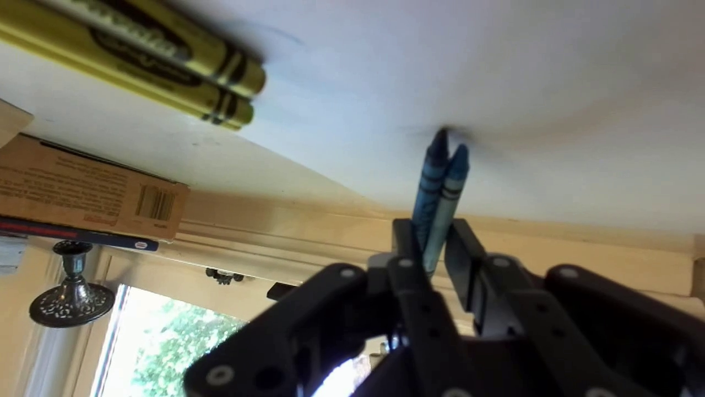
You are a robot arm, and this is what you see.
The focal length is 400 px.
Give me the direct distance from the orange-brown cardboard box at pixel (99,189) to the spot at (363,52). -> Roughly 28.9 centimeters
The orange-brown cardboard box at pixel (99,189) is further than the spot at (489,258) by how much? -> Roughly 17.5 centimeters
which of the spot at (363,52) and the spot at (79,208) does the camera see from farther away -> The spot at (79,208)
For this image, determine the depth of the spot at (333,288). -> Roughly 11.0 centimeters
